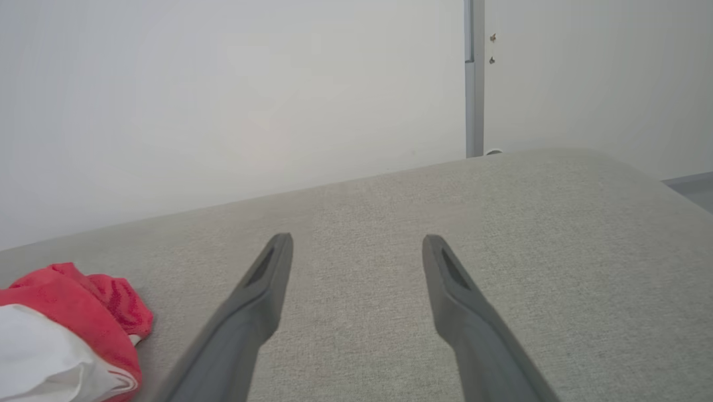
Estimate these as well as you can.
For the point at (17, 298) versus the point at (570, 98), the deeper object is the point at (570, 98).
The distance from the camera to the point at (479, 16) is 552 millimeters.
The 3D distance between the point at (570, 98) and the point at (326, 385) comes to 718 millimeters.
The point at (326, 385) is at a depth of 218 millimeters.
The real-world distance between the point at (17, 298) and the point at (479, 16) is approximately 681 millimeters.
